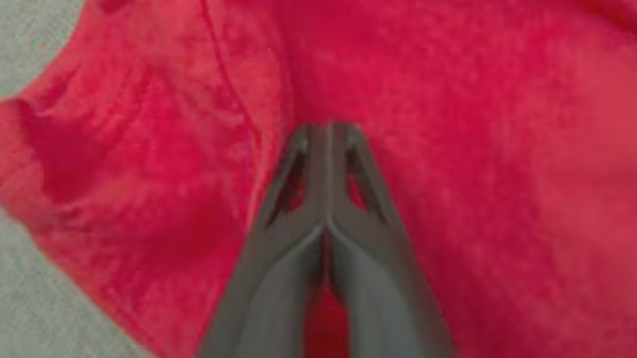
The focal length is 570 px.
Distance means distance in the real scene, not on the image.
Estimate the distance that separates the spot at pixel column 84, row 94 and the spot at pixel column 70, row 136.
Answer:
0.4 inches
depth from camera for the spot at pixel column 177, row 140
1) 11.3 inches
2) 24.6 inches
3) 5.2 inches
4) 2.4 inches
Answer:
3)
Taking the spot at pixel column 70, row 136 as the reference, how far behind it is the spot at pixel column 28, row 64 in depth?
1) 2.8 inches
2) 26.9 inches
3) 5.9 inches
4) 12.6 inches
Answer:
1)
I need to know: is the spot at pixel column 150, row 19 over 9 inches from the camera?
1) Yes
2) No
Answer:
2)
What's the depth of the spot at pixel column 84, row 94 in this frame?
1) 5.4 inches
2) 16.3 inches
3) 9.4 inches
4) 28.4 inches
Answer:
1)
